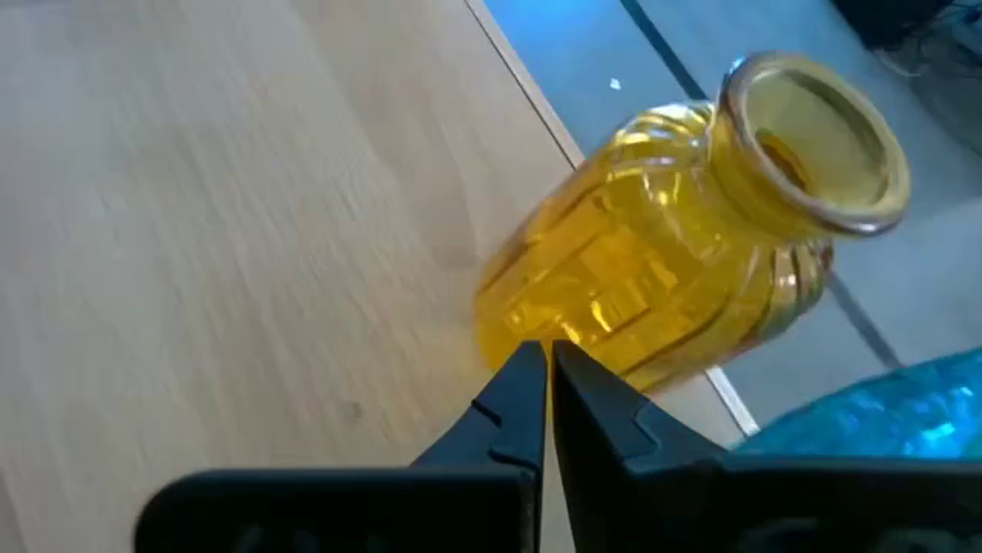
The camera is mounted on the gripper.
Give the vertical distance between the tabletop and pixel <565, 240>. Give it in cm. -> 4.8cm
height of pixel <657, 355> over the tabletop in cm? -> 5.2cm
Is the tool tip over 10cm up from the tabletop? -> No
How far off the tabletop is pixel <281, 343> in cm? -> 0.0cm
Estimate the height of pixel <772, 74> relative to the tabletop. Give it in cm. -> 10.1cm
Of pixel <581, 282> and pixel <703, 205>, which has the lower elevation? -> Pixel <581, 282>
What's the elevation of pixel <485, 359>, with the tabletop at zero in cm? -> 0.0cm
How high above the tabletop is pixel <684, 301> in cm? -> 6.5cm
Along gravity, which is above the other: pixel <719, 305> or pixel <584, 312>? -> Pixel <719, 305>
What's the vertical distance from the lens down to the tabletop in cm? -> 15.8cm
